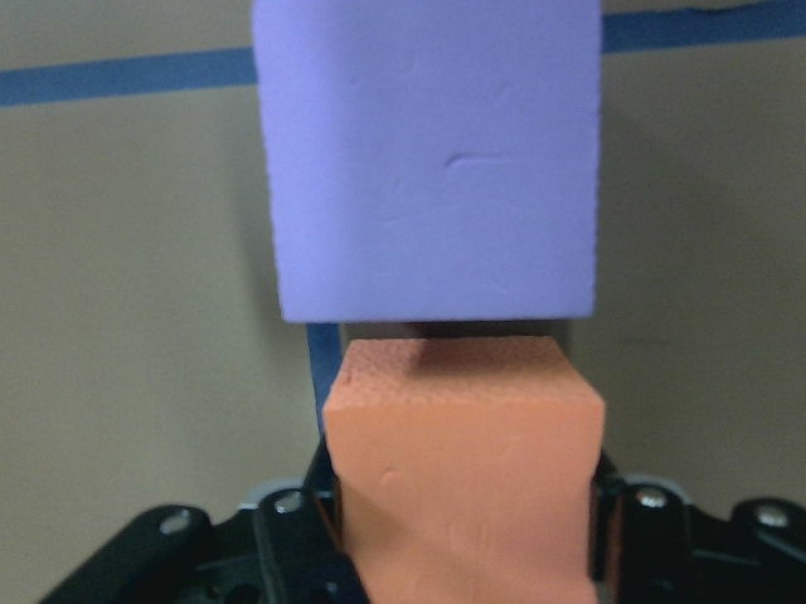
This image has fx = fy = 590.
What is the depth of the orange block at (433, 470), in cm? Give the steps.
Physical size ≈ 5.3 cm
Endpoints: (335, 470), (592, 470)
Size in pixels = 592 - 335 = 257 px
Depth = focal length * physical size / size in pixels = 590 * 5.3 / 257 = 12.2 cm
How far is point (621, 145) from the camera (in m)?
0.16
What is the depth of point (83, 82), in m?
0.17
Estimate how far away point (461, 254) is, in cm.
10.8
